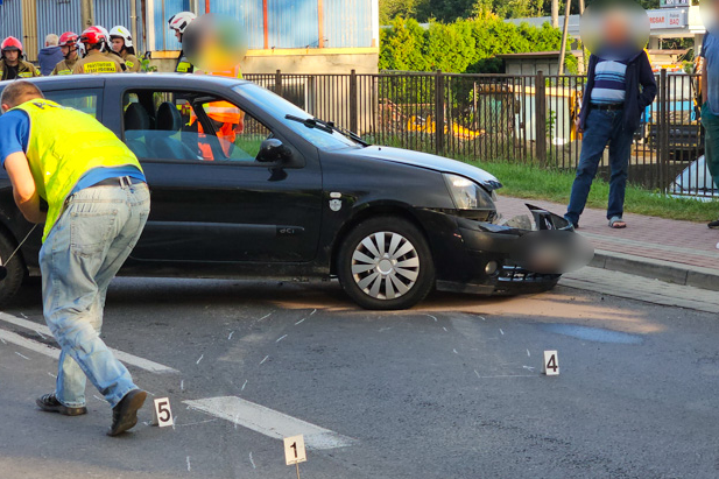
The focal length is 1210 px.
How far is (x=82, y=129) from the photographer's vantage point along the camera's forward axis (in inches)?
217

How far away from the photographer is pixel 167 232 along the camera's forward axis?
26.5ft

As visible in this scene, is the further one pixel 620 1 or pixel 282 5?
pixel 282 5

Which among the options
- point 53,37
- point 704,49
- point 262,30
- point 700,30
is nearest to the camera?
point 704,49

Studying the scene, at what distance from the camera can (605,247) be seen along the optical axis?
10164 millimetres

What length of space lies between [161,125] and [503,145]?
9646mm

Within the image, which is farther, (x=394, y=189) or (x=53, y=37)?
(x=53, y=37)

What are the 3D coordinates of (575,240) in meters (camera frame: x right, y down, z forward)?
(1.51, 0.01, 8.48)

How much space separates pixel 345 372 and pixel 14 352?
202 centimetres

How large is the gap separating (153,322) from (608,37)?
5.41m

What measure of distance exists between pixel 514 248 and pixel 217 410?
2979 mm

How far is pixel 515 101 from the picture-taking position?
16955mm

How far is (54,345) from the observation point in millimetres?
7243

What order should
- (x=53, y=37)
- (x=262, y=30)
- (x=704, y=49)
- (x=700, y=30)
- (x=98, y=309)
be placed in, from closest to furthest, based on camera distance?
(x=98, y=309) < (x=704, y=49) < (x=53, y=37) < (x=262, y=30) < (x=700, y=30)

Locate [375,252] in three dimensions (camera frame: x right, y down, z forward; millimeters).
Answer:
(108, 85, 8024)

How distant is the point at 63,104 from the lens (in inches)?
326

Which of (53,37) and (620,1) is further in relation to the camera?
(53,37)

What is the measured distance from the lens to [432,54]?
2098 inches

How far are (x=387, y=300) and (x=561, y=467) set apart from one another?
3.24 m

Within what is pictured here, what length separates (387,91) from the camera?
19.3m

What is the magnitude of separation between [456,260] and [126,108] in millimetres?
2471

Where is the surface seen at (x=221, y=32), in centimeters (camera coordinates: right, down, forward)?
(-165, -249, 1451)

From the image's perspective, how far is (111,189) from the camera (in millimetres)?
5419
